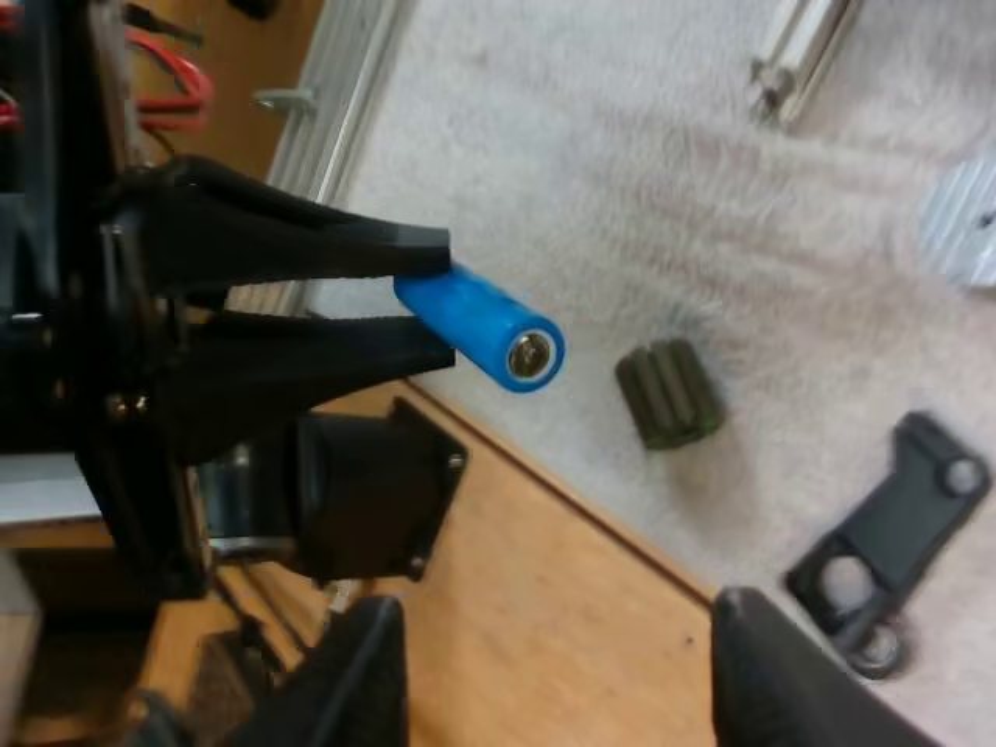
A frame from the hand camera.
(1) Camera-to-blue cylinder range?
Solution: 20.6 centimetres
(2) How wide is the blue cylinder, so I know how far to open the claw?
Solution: 1.7 centimetres
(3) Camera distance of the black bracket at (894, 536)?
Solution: 37.2 centimetres
